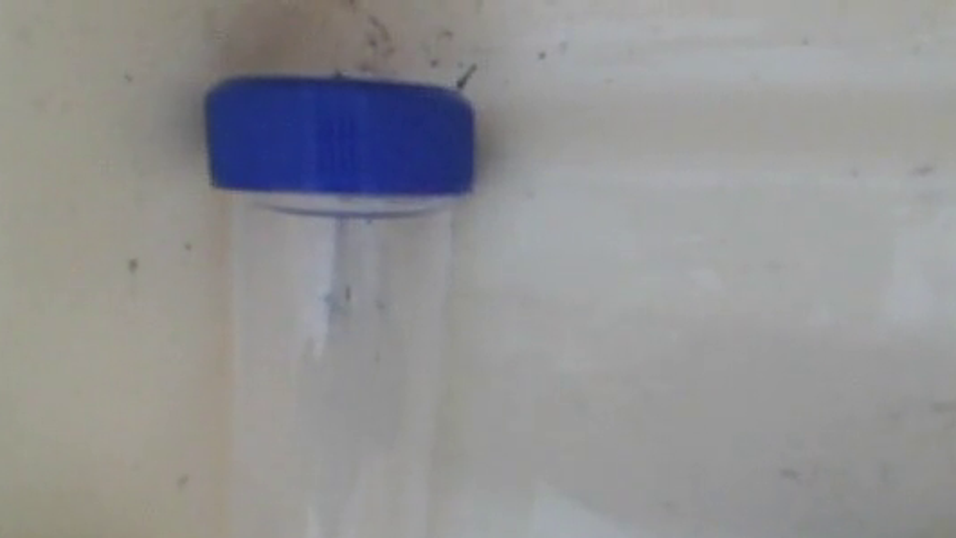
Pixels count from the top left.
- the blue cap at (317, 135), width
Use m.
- 0.012 m
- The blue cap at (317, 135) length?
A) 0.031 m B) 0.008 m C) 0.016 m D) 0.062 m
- A)
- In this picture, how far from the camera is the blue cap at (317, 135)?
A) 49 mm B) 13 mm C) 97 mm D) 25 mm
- C)
